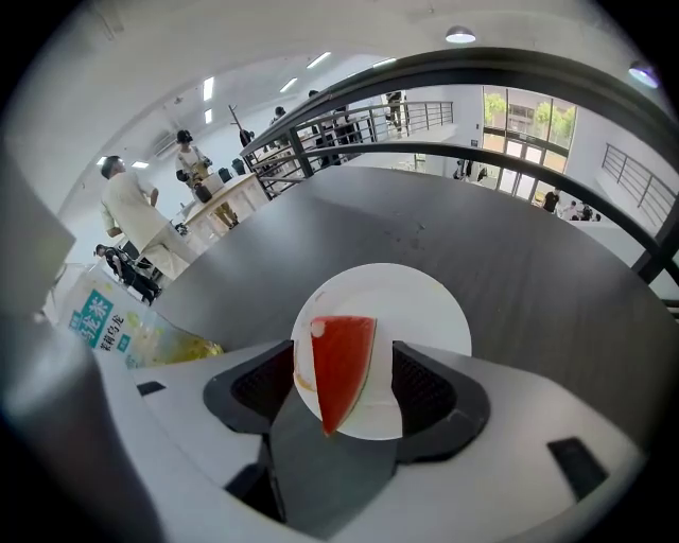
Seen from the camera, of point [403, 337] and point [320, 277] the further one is point [320, 277].
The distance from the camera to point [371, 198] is 275 millimetres.
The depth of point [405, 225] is 206 millimetres.
